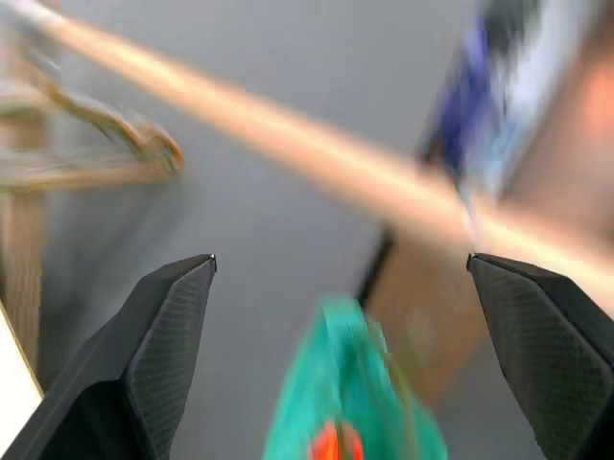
In camera coordinates, the point at 151,305 has a depth of 7 cm.
In camera coordinates, the point at 97,337 has a depth of 7 cm.
In camera coordinates, the point at 555,284 has a depth of 8 cm.
